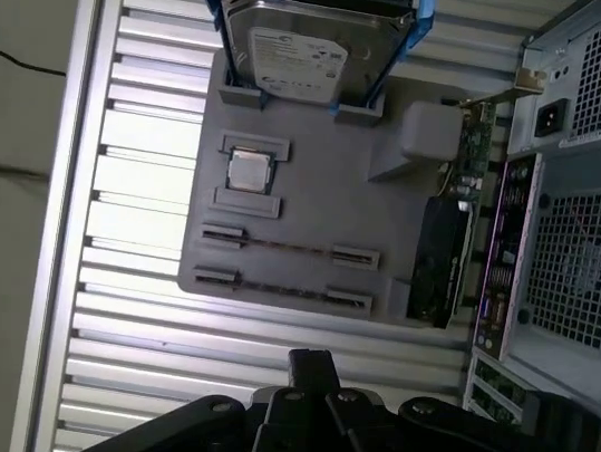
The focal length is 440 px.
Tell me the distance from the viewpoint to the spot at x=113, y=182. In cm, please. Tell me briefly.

The spot at x=113, y=182 is at a depth of 36.6 cm.

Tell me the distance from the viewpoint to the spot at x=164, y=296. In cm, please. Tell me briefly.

The spot at x=164, y=296 is at a depth of 37.0 cm.

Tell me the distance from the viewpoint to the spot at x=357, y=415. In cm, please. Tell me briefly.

The spot at x=357, y=415 is at a depth of 10.5 cm.

